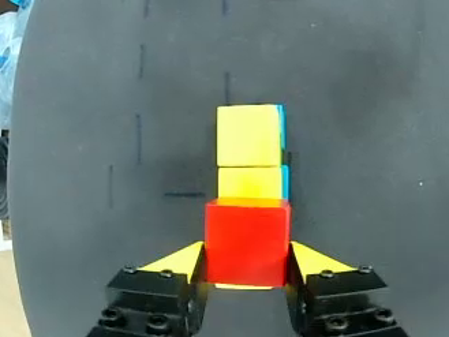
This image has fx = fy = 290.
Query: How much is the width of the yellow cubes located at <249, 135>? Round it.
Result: 3 centimetres.
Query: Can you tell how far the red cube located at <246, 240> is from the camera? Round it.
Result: 11 centimetres.
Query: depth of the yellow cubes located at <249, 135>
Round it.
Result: 14 centimetres.
